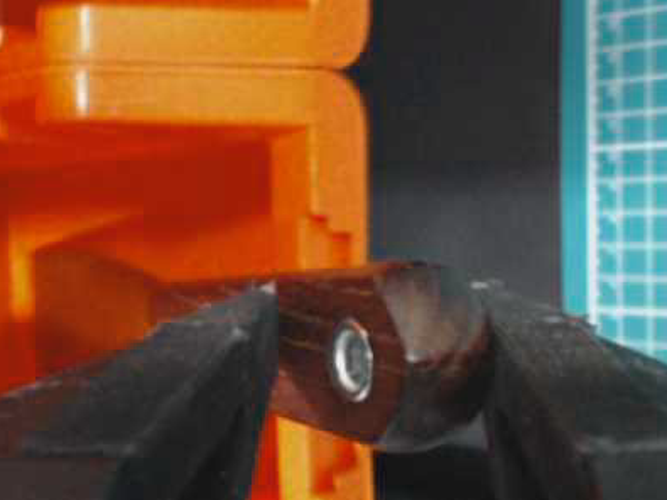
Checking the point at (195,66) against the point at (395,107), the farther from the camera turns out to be the point at (395,107).
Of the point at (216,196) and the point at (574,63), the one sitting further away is the point at (574,63).
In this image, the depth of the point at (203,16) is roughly 7.4 inches.
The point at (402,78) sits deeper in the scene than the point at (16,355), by 2.0 inches.
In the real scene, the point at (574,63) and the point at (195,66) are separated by 6.9 inches, point to point.
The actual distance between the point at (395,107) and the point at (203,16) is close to 7.8 inches.
